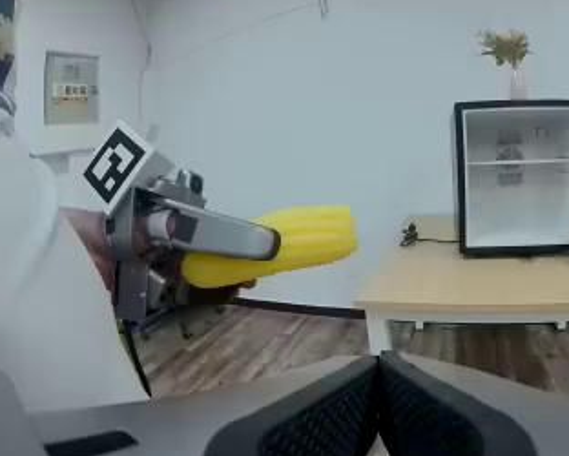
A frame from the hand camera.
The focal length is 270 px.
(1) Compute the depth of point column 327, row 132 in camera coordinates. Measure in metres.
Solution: I'd estimate 1.619 metres.
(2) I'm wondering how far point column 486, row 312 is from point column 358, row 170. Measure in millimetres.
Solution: Close to 1213 millimetres.
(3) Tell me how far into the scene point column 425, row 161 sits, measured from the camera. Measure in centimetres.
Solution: Close to 133.9 centimetres.
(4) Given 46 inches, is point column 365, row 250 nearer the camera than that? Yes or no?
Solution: No
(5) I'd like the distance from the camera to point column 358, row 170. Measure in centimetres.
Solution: It's about 157.0 centimetres away.
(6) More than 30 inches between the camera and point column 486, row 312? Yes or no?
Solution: No
